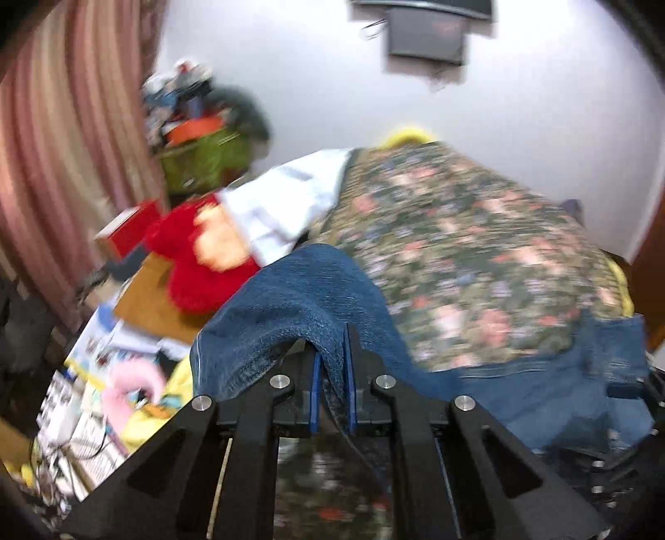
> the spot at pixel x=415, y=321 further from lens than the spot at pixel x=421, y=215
No
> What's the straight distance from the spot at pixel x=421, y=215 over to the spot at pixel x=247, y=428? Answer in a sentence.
Taking depth into account, the spot at pixel x=421, y=215 and the spot at pixel x=247, y=428 are 53.4 centimetres apart.
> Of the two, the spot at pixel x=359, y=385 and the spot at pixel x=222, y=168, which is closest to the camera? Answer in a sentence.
Of the spot at pixel x=359, y=385 and the spot at pixel x=222, y=168, the lower depth value goes to the spot at pixel x=359, y=385.
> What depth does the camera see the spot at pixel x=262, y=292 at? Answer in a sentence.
By my estimate, the spot at pixel x=262, y=292 is 14.0 centimetres from the camera.
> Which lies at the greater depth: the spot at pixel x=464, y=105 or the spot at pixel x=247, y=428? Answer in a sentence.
Between the spot at pixel x=464, y=105 and the spot at pixel x=247, y=428, the object deeper in the scene is the spot at pixel x=464, y=105.
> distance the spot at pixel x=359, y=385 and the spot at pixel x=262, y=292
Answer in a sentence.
The distance from the spot at pixel x=359, y=385 to the spot at pixel x=262, y=292 is 8.4 centimetres.
